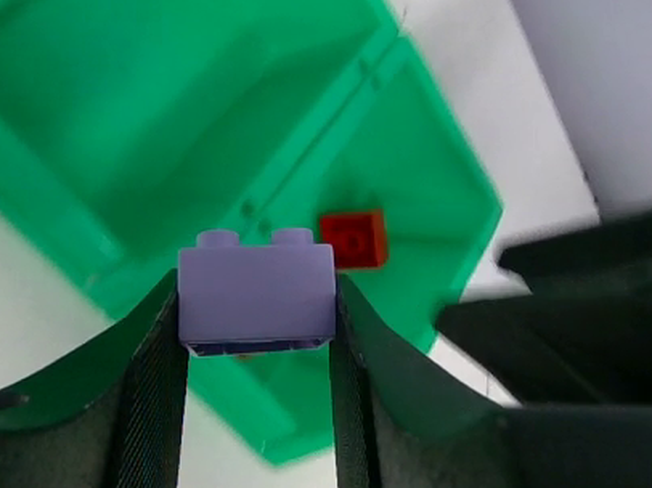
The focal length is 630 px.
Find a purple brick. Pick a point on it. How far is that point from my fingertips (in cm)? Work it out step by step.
Where the fingertips would meet: at (263, 281), depth ≈ 14.9 cm
Purple brick: at (267, 297), depth ≈ 12.6 cm
Ahead = object depth − fingertip depth = 12.6 − 14.9 = -2.3 cm
Right of the fingertips ≈ 0.2 cm
Down from the fingertips ≈ 0.1 cm
Straight-line distance = √(ahead² + right² + down²) = √((-2.3)² + 0.2² + 0.1²) = 2.3 cm
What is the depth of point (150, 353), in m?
0.097
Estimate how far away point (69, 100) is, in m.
0.272
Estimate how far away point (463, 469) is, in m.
0.044
